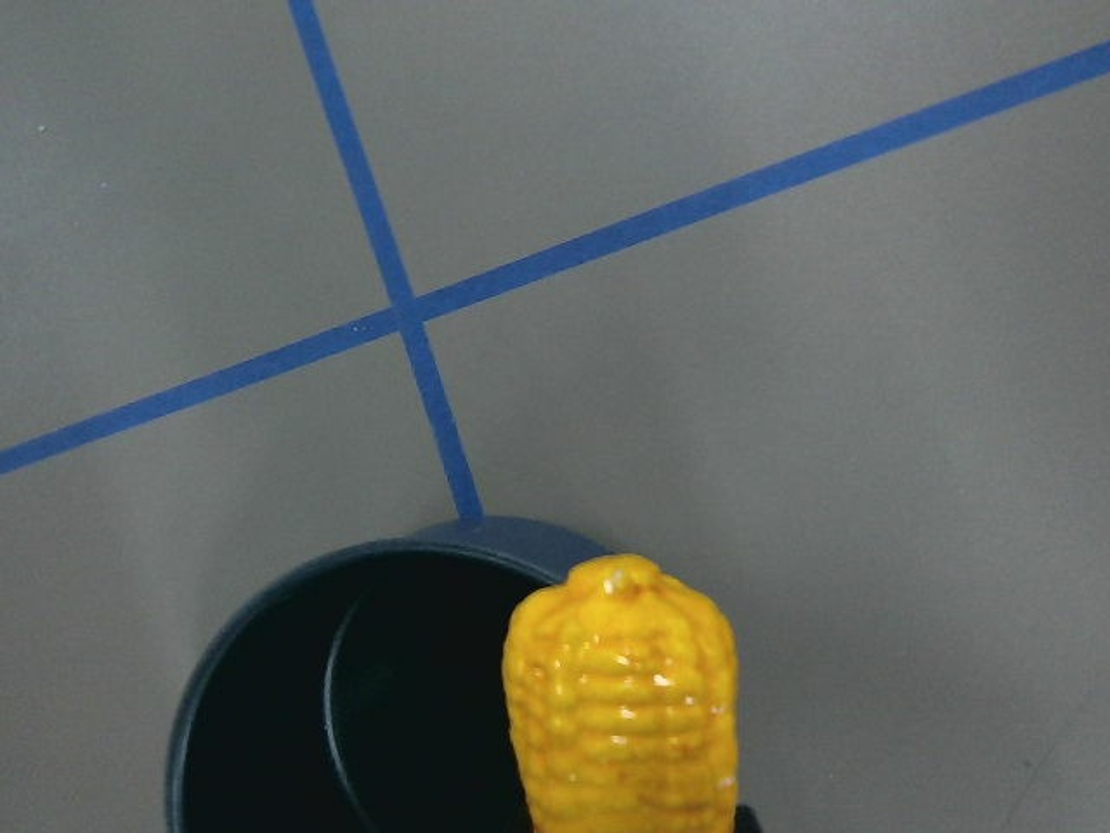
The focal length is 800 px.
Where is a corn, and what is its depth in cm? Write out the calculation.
Location: (618, 669)
Edge pixels: (507, 694), (736, 694)
Size in pixels = 736 − 507 = 229 px
True size ≈ 4.2 cm
Distance = focal length × true size ÷ size in pixels = 800 × 4.2 ÷ 229 = 14.7 cm
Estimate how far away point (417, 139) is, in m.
0.311
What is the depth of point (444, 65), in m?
0.308
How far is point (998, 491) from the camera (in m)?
0.275
